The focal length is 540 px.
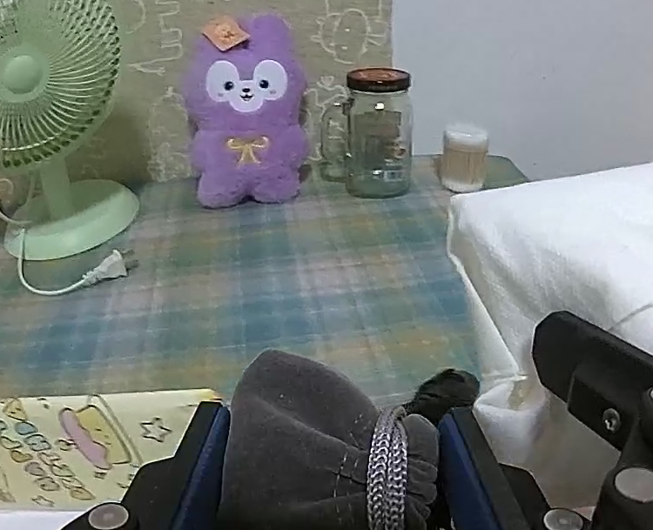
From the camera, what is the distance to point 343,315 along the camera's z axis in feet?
1.423

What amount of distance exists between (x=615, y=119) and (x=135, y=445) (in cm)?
80.5

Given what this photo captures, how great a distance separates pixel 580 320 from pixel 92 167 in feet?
2.218

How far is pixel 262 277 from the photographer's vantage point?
0.485 m

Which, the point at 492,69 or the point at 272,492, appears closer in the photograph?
the point at 272,492

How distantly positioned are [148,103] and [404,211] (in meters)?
0.345

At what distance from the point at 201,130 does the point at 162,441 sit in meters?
0.427

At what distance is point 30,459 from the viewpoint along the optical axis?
23.3 centimetres

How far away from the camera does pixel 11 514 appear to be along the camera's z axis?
25.4cm

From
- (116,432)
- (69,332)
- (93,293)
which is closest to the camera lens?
(116,432)

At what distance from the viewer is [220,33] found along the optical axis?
1.864ft

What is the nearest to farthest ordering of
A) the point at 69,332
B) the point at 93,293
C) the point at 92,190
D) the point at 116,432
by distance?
the point at 116,432
the point at 69,332
the point at 93,293
the point at 92,190

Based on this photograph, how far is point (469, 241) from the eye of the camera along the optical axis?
13.8cm

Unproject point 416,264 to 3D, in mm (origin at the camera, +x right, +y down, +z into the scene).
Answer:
(84, -1, 496)

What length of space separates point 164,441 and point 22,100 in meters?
0.339

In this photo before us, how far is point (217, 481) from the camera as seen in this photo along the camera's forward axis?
3.97 inches

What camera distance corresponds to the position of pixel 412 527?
100 mm

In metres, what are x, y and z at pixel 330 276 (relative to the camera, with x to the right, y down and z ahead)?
(0.004, 0.010, 0.482)

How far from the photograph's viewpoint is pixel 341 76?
652mm

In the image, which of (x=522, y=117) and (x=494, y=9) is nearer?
(x=494, y=9)

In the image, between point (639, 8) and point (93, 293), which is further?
point (639, 8)

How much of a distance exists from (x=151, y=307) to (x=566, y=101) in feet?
2.081

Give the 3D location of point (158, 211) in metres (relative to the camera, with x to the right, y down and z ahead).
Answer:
(-0.197, -0.063, 0.606)
